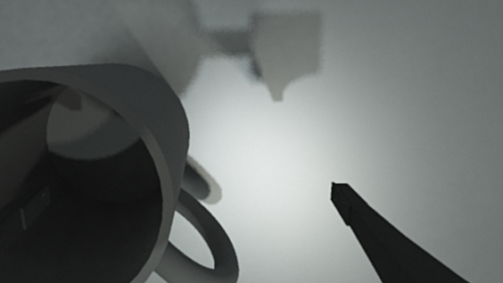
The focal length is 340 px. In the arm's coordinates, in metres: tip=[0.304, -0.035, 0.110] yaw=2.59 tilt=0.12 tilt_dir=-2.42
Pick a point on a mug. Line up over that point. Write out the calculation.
Mug: pixel (84, 178)
Spot straight below the gripper: (197, 140)
Offset right in the image ≈ -0.057 m
Offset up in the image ≈ -0.018 m
Image right, in the arm's axes = (cos(yaw), sin(yaw)) = (cos(2.59), sin(2.59)) = (-0.852, 0.524)
Image up, in the arm's axes = (-sin(yaw), cos(yaw)) = (-0.524, -0.852)
Move = offset right × image right + offset up × image up = -0.057 × (-0.852, 0.524) + (-0.018) × (-0.524, -0.852) = (0.058, -0.015) m
Goal = tip + move = (0.304, -0.035) + (0.058, -0.015) = (0.362, -0.050) m
Distance to move = √(0.058² + (-0.015)²) = 0.060 m
Lined up before the move (within 0.02 m)? 0.060 ≥ 0.02, so no
